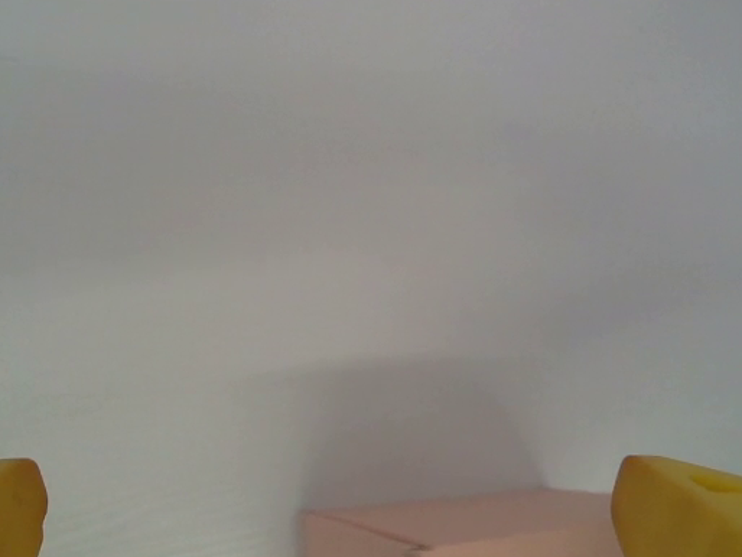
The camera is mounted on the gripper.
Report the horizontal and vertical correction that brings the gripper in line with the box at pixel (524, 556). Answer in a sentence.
Aligning the claw with the box in the gripper's own frame takes 7 centimetres right and 9 centimetres down.

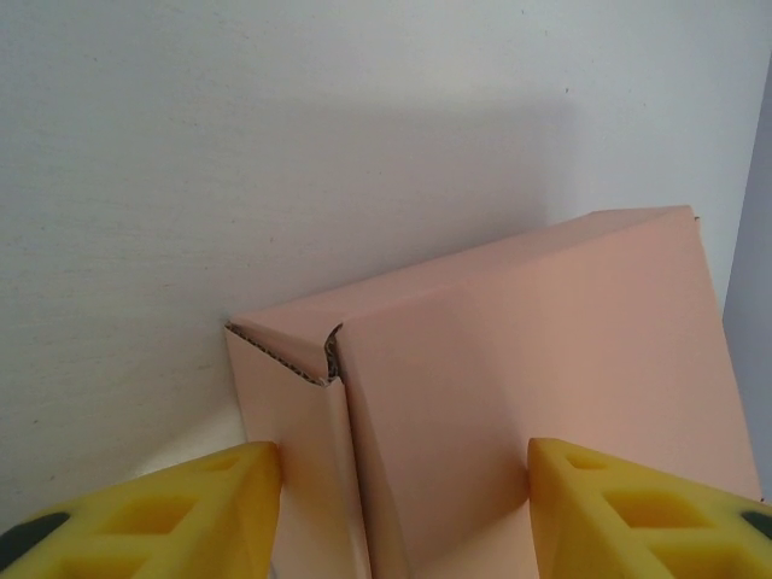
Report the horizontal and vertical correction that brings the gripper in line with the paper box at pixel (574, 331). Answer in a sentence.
Aligning the claw with the paper box in the gripper's own frame takes 4 centimetres right and 2 centimetres up.

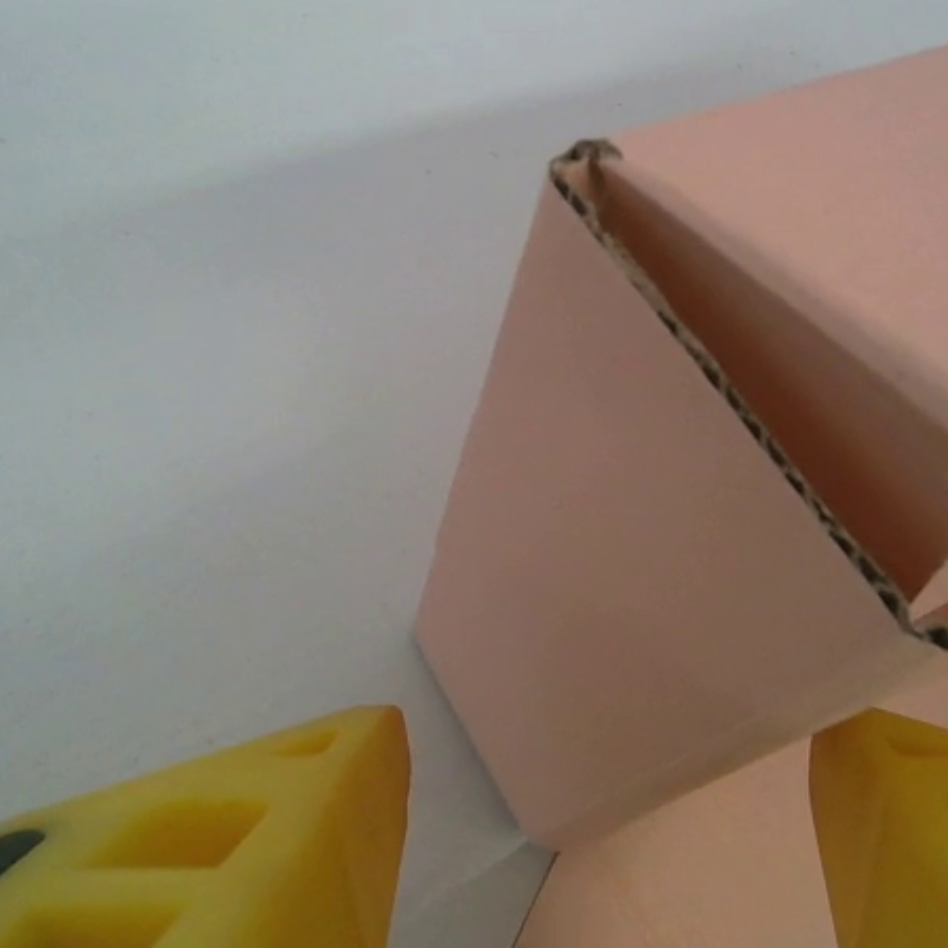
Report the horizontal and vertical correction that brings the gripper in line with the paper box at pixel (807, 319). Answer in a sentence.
Aligning the claw with the paper box at pixel (807, 319) in the gripper's own frame takes 2 centimetres right and 5 centimetres up.

